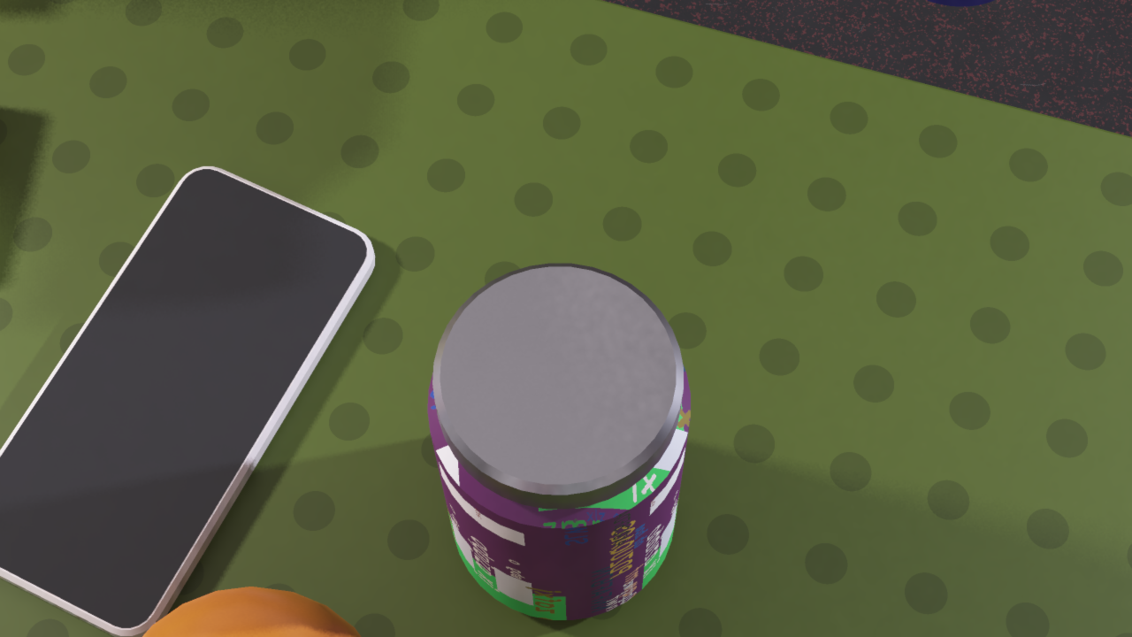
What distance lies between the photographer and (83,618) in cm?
52.9

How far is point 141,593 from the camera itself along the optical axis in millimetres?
530

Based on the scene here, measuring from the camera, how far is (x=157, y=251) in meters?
0.578

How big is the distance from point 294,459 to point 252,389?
2.6 cm

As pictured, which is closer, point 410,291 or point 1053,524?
point 1053,524

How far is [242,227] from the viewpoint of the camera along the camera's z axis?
58.1 cm

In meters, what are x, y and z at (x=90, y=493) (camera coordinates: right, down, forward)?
(-0.146, 0.054, 0.544)

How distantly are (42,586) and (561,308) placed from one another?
7.67 inches

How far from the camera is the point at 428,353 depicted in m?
0.571

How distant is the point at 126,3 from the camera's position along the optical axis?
0.629m

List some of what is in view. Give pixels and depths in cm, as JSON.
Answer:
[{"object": "phone", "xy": [172, 398], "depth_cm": 55.6}]

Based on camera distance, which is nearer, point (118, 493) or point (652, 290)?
point (118, 493)

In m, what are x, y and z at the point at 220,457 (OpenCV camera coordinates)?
(-0.107, 0.043, 0.548)

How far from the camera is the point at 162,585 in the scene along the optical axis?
0.531 metres

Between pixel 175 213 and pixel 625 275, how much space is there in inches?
5.91

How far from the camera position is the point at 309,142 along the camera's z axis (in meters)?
0.604

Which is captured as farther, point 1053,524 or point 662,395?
point 1053,524

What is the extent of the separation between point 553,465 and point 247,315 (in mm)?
172
